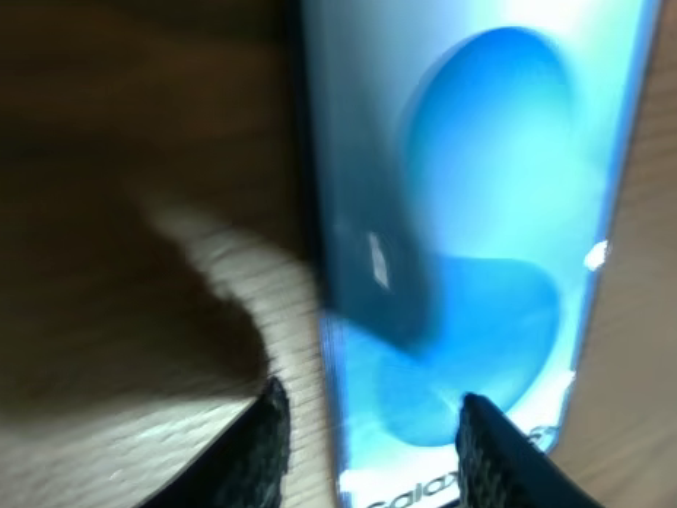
> Estimate the camera's range to point column 531, row 424.
Point column 531, row 424 sits about 13.7 cm away.
> Let me know the depth of point column 474, row 329.
About 10.9 cm from the camera.
> Is it point column 511, row 98 or point column 22, row 47 that's closer to the camera?
I'd say point column 22, row 47.
> Compute the depth of point column 0, row 448 in camera coordinates.
About 8.6 cm from the camera.
